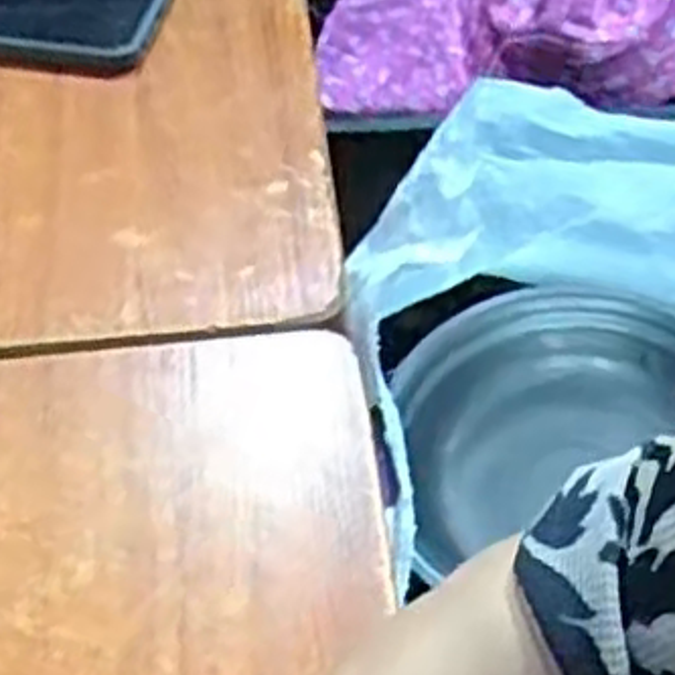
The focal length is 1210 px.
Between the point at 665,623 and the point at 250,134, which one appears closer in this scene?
the point at 665,623

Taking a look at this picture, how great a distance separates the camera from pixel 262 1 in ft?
2.083

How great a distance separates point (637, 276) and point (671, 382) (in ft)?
0.214

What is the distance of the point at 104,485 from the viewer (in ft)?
1.441

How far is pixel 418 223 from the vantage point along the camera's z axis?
22.31 inches

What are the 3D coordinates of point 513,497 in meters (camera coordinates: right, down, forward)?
(0.099, 0.090, 0.671)

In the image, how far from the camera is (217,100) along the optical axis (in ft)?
1.964

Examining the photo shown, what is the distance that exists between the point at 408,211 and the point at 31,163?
0.173 metres

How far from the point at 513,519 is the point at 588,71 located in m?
0.579

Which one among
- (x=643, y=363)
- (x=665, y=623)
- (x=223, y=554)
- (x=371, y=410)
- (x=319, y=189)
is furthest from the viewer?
(x=643, y=363)

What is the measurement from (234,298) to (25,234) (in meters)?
0.099

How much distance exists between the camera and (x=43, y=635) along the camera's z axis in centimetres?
40.6

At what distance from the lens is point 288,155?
21.93 inches

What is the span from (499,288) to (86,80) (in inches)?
9.94

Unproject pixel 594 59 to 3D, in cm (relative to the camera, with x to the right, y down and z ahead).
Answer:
(23.8, -25.7, 111.7)

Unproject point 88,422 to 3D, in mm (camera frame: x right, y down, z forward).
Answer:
(-93, 32, 457)

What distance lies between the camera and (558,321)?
0.674 m

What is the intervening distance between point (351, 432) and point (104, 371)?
0.099m

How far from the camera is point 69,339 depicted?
48.3 cm

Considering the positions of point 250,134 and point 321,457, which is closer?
point 321,457

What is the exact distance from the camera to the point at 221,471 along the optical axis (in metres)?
0.443

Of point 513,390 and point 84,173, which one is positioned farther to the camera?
point 513,390

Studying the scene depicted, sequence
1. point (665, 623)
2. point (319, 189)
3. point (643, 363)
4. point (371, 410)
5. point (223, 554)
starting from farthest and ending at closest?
point (643, 363) → point (319, 189) → point (371, 410) → point (223, 554) → point (665, 623)
